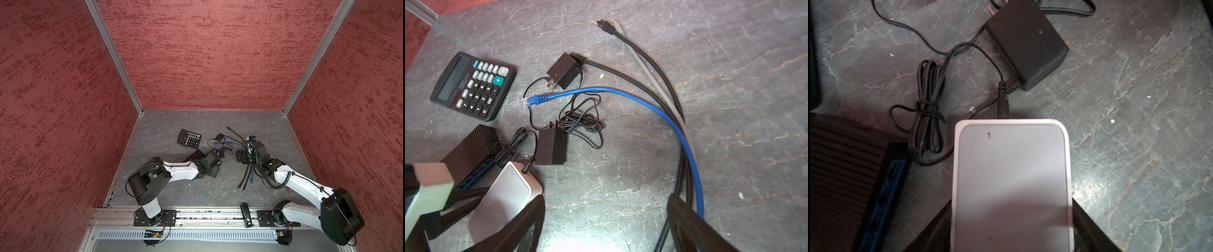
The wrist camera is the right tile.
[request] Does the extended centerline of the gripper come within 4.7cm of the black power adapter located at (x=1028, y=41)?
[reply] No.
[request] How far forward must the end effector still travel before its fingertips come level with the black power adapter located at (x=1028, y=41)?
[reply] 44mm.
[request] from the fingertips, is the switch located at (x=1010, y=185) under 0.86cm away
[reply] No.
